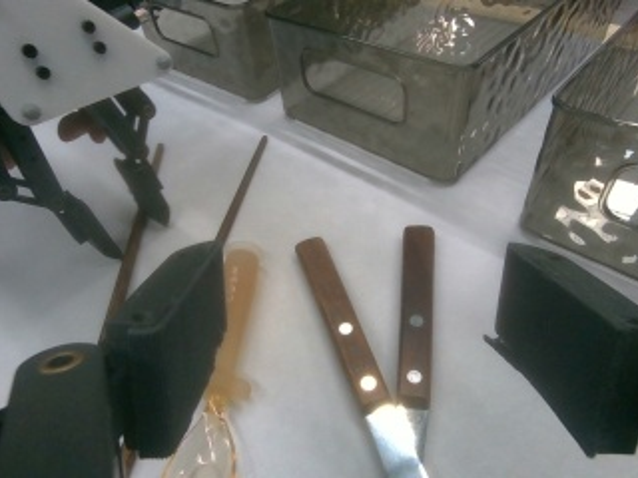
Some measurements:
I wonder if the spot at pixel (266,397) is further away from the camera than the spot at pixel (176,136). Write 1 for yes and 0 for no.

0

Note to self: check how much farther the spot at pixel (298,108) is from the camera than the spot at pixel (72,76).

about 15.9cm

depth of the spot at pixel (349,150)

about 30.2cm

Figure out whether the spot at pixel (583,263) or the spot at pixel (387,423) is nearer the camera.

the spot at pixel (387,423)

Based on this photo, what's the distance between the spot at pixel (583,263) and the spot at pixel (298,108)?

about 21.4cm

